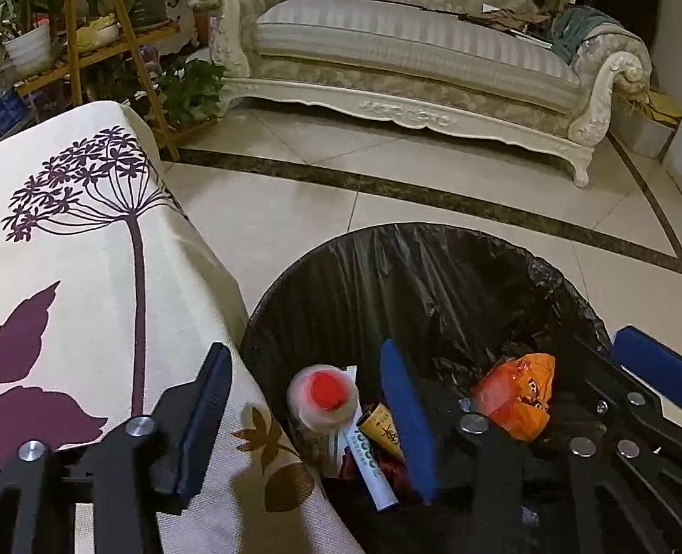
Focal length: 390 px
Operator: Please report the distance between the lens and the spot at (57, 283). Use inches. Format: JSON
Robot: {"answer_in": 6.0}
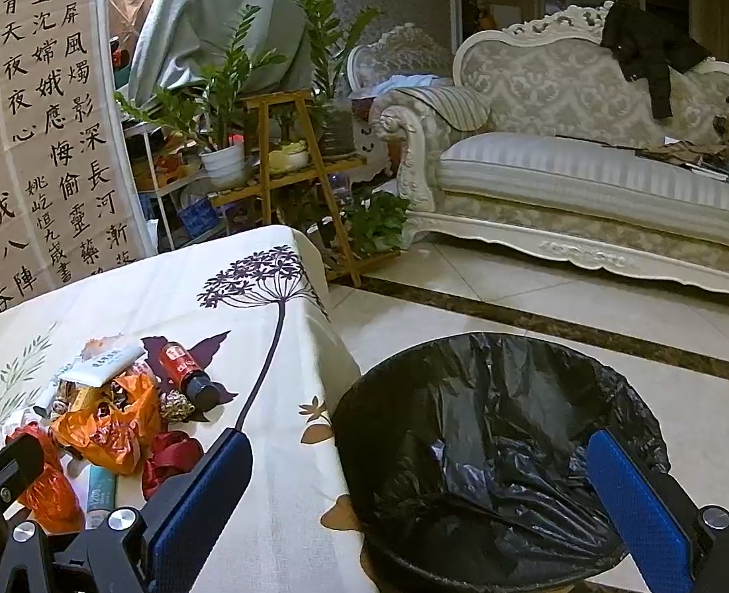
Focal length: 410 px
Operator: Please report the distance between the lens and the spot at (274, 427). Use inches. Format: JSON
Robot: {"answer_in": 9.3}
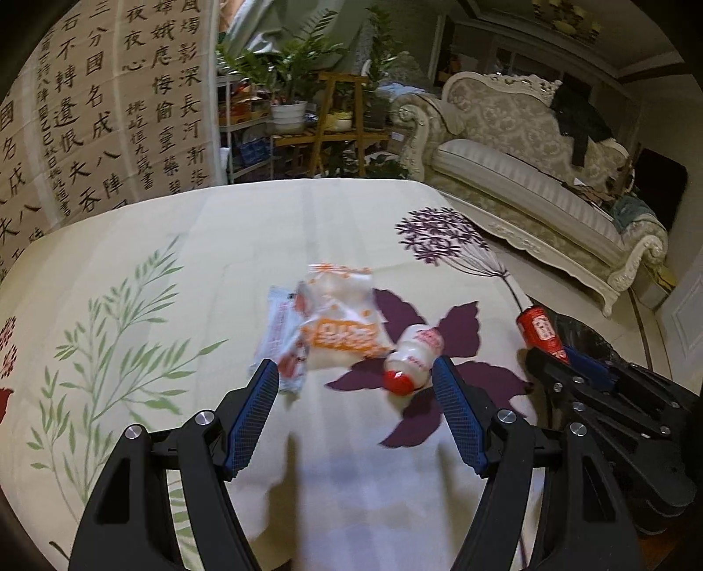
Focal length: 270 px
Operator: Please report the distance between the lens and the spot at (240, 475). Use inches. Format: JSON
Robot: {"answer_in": 4.2}
